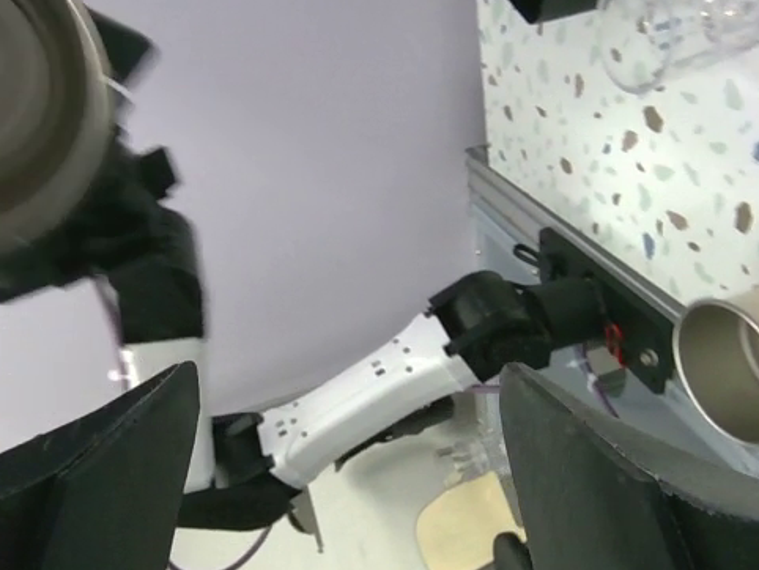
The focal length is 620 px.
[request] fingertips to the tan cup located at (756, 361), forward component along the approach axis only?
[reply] 11.0 cm along the approach axis.
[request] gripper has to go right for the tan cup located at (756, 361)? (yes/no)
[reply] yes
